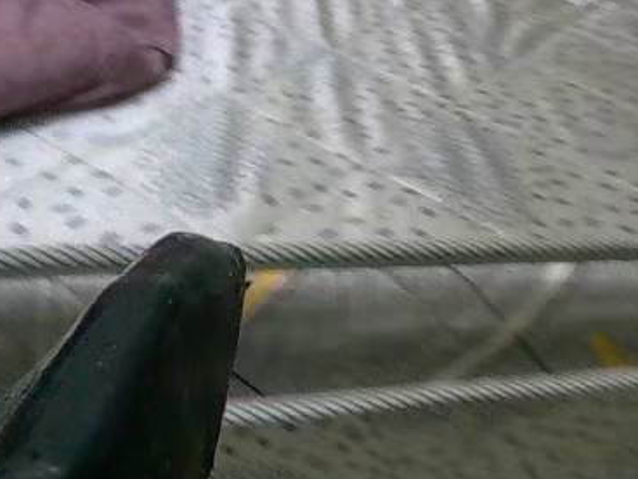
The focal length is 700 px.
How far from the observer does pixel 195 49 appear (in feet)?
1.496

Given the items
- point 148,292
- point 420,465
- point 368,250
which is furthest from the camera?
point 420,465

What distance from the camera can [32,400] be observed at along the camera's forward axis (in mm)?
64

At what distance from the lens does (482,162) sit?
400mm

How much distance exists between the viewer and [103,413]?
0.063m

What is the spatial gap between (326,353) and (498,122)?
200 millimetres

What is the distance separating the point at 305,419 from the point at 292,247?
0.265 ft

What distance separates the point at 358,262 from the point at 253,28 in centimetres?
23.4

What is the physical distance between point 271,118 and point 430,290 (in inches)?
5.68

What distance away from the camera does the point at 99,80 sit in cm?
38.6

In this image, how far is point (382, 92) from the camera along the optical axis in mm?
446

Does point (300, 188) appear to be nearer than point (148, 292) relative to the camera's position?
No

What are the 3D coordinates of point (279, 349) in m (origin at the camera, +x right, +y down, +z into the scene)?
(-0.017, 0.049, 0.321)

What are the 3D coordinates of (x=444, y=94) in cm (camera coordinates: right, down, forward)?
(8.3, -9.5, 45.5)

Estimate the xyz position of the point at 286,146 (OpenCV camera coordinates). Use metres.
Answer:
(-0.017, -0.051, 0.387)

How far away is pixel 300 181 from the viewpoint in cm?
36.5

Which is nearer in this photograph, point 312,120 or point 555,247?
point 555,247

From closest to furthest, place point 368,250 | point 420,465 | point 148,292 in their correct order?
1. point 148,292
2. point 368,250
3. point 420,465

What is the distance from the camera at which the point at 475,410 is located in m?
0.355

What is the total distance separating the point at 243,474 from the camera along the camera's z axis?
0.359 meters

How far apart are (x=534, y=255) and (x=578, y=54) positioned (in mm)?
264

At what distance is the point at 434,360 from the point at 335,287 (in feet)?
0.205

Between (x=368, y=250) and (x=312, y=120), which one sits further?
(x=312, y=120)
